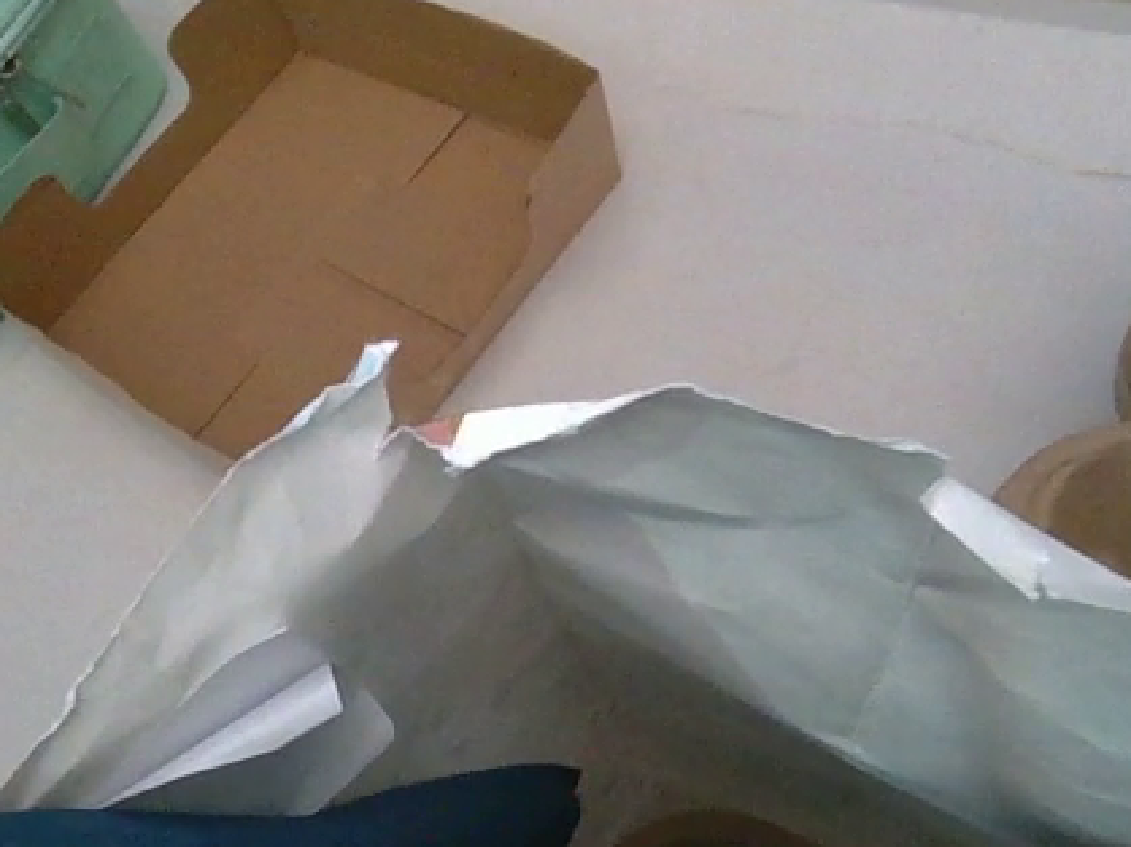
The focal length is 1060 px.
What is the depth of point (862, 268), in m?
0.409
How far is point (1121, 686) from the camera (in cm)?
9.5
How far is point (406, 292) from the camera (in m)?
0.461
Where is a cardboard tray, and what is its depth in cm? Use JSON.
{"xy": [379, 163], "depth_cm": 49.4}
